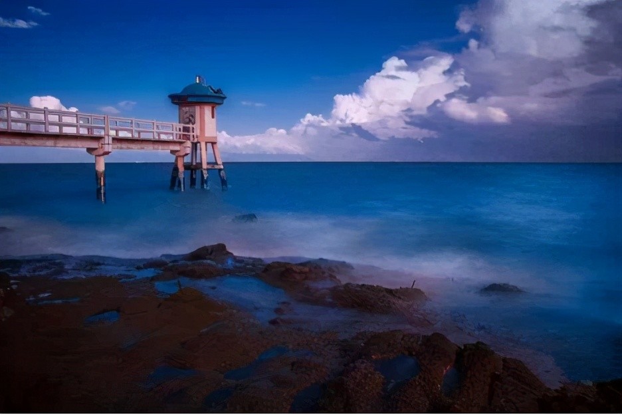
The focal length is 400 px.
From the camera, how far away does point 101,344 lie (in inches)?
136

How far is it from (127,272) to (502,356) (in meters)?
4.92

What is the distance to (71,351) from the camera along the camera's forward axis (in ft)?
10.8

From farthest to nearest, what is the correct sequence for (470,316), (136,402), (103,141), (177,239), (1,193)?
(1,193), (103,141), (177,239), (470,316), (136,402)

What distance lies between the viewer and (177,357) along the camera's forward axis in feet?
10.8

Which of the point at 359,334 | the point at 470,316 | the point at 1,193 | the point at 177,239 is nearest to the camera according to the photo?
the point at 359,334

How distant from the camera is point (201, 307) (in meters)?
4.23

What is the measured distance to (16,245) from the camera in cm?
785

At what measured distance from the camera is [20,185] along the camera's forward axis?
27188 mm

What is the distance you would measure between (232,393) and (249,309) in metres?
1.66

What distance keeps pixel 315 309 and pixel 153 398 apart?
215 cm

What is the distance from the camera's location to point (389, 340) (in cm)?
349

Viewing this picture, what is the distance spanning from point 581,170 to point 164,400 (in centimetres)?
5760

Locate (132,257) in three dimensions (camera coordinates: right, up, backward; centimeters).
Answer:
(-320, -89, -712)

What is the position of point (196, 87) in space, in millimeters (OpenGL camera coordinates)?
(-3918, 4100, -13578)

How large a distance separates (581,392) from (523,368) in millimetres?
476

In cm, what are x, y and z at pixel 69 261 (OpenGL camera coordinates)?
(-385, -86, -634)

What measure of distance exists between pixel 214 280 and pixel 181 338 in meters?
1.86

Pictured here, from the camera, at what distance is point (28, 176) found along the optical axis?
40.1 metres

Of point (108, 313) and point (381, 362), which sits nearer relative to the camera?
point (381, 362)

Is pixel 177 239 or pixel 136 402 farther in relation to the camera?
pixel 177 239

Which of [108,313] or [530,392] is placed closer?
[530,392]

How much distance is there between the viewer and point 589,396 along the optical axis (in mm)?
3000
